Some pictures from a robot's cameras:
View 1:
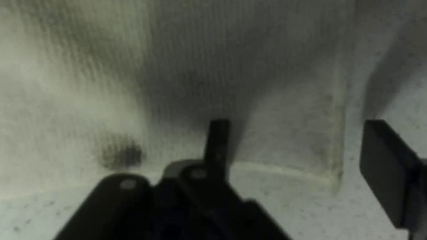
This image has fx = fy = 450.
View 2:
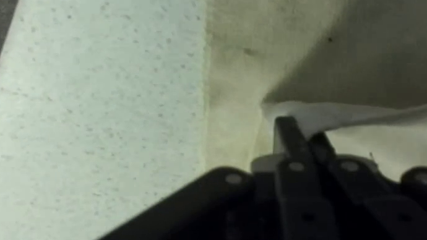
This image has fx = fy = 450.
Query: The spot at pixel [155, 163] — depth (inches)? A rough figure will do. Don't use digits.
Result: Eleven inches.
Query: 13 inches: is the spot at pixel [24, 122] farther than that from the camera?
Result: No.
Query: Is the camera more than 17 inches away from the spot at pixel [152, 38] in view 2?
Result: No.
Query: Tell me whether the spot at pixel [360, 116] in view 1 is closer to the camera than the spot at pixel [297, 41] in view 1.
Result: No.
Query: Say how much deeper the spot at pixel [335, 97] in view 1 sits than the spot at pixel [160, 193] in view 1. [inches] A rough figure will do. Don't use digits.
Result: Two inches.
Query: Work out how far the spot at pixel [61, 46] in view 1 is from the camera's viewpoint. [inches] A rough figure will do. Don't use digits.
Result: Five inches.
